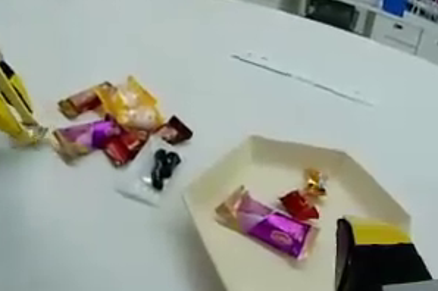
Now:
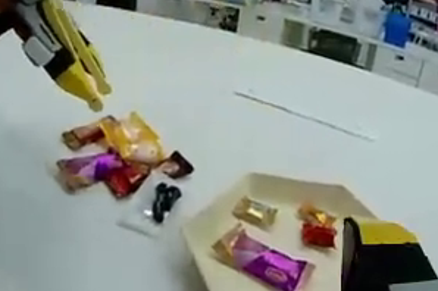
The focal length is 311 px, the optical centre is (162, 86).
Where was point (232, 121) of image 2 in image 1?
[231, 85]
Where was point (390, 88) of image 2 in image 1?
[389, 57]
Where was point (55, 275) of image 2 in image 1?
[55, 247]
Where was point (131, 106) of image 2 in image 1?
[128, 71]
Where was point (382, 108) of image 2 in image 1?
[382, 74]
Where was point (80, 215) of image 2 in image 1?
[79, 184]
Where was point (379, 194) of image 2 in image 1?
[380, 161]
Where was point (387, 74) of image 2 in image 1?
[385, 42]
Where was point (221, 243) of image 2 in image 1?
[224, 206]
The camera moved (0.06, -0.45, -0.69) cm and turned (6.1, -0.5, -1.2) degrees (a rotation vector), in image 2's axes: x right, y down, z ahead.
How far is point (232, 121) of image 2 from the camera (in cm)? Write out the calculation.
Same point in image 1: (231, 85)
Lens distortion: small
Without the rotation = (231, 85) rotated by (-6.1, 0.5, 1.2) degrees = (234, 120)
Shift in x = 234 - 232 = 2 px, too small to triangulate
Depth: about 49.7 cm
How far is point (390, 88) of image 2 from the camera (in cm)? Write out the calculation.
Same point in image 1: (389, 57)
Lens distortion: too large to triangulate
Depth: about 77.9 cm
